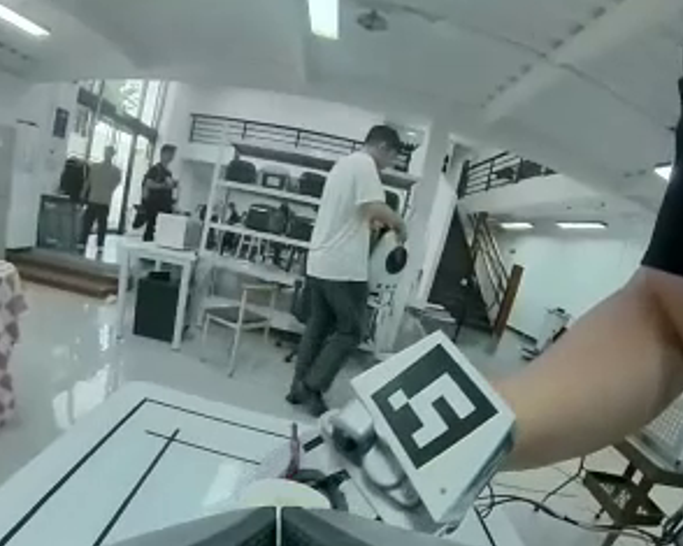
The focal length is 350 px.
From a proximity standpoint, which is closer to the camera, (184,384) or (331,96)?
(184,384)

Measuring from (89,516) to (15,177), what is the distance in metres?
5.325

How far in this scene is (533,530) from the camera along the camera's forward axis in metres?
1.577

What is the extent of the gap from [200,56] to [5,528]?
4.638 meters

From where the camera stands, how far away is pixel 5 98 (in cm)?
314.2

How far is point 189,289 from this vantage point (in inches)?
107.82

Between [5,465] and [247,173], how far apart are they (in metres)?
3.231

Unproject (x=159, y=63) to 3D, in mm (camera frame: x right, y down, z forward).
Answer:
(-2009, -2563, 3620)

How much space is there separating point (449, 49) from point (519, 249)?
500.3cm

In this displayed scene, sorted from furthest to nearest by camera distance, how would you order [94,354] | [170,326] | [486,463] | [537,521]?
[170,326] → [94,354] → [537,521] → [486,463]

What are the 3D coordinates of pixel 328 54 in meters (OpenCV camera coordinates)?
(-0.066, -2.232, 3.442)

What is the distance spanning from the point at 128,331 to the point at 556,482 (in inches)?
142.67

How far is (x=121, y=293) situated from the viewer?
8.028 feet

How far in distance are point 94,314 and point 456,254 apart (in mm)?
5494

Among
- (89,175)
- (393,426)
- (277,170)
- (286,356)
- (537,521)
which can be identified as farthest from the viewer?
(89,175)

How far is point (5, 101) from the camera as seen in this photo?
3.149 m

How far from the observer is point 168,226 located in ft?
8.642

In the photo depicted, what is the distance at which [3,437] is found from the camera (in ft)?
3.358

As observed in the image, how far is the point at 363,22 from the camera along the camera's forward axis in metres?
2.233

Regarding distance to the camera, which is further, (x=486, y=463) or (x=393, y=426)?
(x=393, y=426)

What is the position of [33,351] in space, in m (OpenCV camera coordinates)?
(-2.088, 0.466, 1.804)

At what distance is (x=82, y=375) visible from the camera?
69.92 inches

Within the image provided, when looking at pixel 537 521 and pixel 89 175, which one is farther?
pixel 89 175
